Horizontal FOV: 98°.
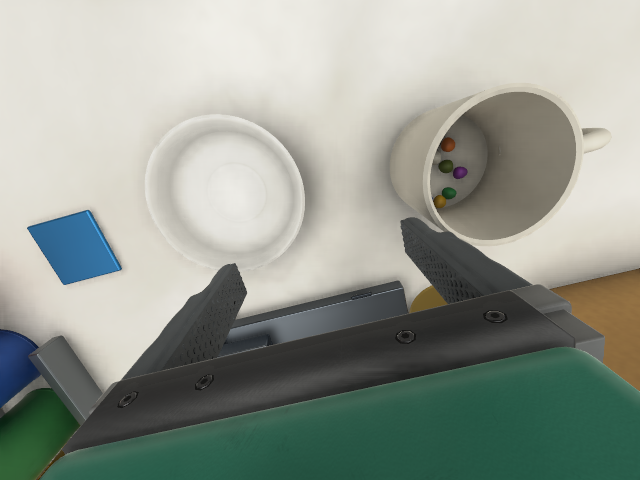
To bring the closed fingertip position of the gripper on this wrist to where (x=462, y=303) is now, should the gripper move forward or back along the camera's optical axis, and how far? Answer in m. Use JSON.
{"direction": "back", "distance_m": 0.115}

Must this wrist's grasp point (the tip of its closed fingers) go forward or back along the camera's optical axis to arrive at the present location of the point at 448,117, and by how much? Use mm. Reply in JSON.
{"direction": "back", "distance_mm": 40}

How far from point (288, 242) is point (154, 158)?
110 millimetres

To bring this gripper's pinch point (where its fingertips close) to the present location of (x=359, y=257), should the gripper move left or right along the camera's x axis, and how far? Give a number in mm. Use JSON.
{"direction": "right", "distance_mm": 37}

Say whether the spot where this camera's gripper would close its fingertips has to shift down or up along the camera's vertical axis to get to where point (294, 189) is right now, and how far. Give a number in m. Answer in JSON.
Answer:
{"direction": "up", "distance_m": 0.051}

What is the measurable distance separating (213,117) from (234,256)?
0.349ft

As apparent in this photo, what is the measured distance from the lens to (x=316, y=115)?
0.725ft

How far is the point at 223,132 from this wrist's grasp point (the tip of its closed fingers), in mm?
118

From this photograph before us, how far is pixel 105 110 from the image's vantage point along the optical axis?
0.712ft

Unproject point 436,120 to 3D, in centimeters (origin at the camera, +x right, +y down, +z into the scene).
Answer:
(6.7, -6.9, 16.0)

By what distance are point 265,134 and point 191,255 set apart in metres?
0.11

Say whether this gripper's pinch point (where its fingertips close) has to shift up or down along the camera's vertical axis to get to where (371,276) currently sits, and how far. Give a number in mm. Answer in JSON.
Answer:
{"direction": "down", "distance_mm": 23}

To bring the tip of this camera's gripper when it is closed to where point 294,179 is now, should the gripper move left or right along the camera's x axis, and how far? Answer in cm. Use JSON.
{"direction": "left", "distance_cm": 1.9}

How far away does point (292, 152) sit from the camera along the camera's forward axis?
23.0 cm

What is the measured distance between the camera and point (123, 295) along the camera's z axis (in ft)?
0.89

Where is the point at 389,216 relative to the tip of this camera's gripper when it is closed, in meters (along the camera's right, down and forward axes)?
(0.062, -0.033, 0.064)

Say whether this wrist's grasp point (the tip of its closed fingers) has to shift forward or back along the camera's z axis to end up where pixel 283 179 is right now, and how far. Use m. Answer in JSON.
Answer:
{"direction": "forward", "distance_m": 0.038}

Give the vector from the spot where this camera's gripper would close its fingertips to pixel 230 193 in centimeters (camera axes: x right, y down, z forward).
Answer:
(-7.6, -5.1, 4.8)

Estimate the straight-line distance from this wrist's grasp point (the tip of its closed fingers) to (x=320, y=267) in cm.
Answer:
8.0

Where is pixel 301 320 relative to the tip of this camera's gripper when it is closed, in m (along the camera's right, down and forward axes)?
(-0.018, 0.065, 0.080)
